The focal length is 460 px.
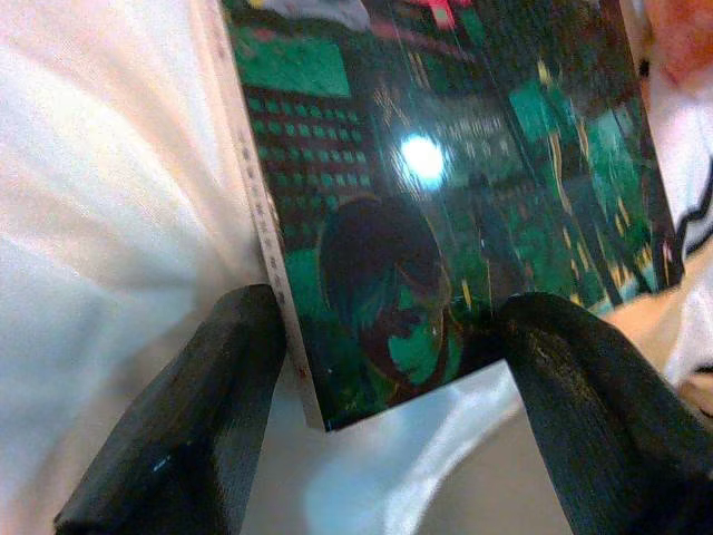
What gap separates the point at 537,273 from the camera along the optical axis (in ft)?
0.389

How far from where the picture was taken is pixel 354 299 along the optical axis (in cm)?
9.1

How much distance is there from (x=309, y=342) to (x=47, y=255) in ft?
0.150

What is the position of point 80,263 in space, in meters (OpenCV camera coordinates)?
(-0.047, -0.001, 0.076)

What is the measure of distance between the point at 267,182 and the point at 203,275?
0.022 m

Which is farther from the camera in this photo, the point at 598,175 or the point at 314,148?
the point at 598,175

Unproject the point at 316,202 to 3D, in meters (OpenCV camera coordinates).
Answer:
(-0.008, -0.013, 0.089)

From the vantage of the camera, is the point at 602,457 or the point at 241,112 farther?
the point at 241,112

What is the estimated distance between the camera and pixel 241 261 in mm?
93

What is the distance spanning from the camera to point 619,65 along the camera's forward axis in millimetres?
146

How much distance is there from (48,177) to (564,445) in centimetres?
9.6

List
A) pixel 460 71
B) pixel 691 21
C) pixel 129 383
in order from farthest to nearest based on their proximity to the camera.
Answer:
pixel 691 21, pixel 460 71, pixel 129 383

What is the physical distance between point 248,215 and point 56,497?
2.40 inches

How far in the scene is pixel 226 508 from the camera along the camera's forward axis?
6.8cm

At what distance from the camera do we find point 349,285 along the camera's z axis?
9.1 cm

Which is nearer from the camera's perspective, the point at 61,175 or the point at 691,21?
the point at 61,175

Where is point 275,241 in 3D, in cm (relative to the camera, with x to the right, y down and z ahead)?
(-1.6, -0.5, 8.5)

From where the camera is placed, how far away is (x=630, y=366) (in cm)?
6.7

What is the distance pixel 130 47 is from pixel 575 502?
11.0 centimetres

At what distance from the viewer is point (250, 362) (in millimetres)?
77

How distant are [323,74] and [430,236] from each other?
0.041 metres

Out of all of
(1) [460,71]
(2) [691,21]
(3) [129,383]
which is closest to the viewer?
(3) [129,383]

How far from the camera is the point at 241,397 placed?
0.072 metres
